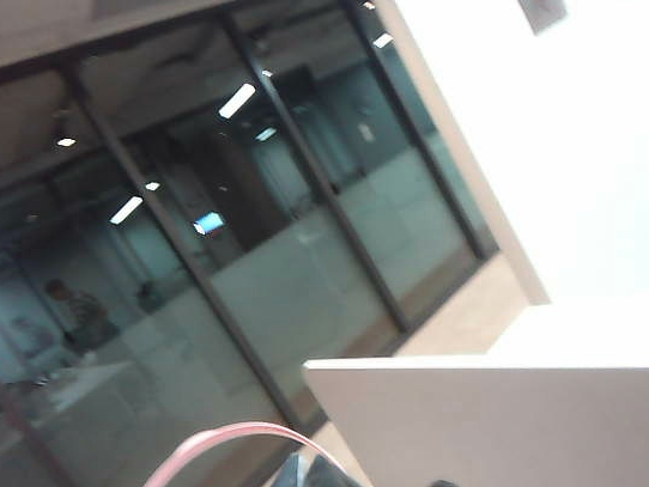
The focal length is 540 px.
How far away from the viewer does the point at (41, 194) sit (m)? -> ~3.12 meters
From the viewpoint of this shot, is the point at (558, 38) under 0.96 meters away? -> nope
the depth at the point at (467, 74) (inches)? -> ~75 inches
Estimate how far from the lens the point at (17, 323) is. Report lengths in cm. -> ~286 centimeters
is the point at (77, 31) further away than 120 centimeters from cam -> yep
